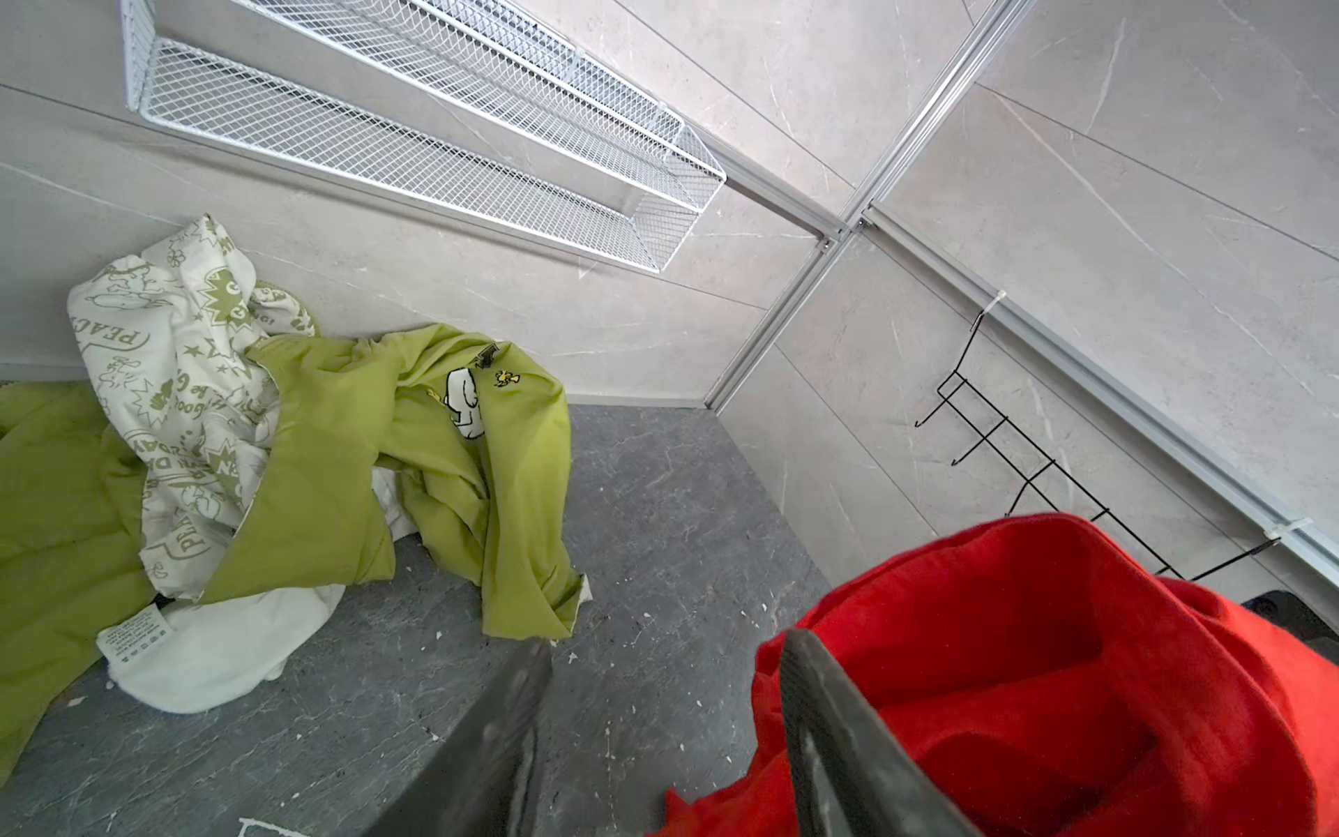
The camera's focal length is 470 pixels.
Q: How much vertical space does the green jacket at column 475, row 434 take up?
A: Its top is 14.3 centimetres up.
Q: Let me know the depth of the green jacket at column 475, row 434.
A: The camera is 57.6 centimetres from the green jacket at column 475, row 434.
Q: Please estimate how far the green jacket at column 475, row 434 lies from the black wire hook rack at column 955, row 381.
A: Estimated: 71.1 centimetres.
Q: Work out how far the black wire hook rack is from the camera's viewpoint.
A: It's 73.6 centimetres away.
